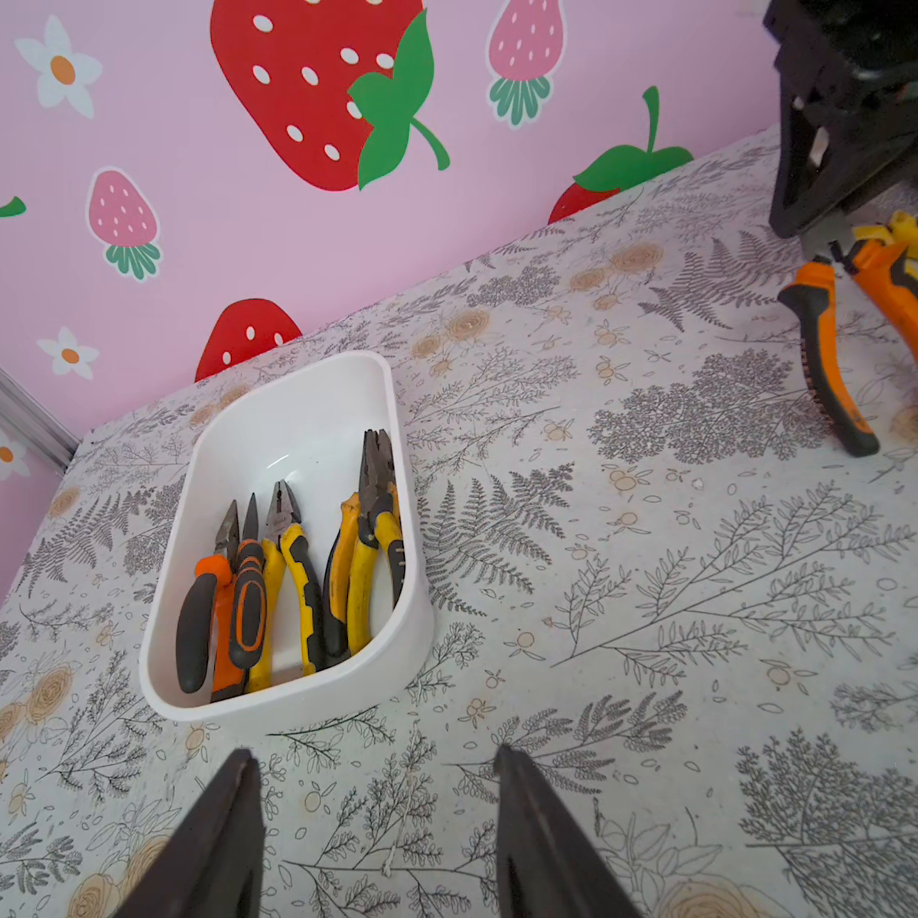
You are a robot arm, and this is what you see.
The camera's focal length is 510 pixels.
Seen from the hand camera, aiming at the orange-handled pliers at [913, 319] calls for a shift up.
The lateral shift required before the jaws line up with the orange-handled pliers at [913, 319] is 9.3 inches right.
Measured from the camera, the orange-handled pliers at [913, 319] is 9.1 inches away.
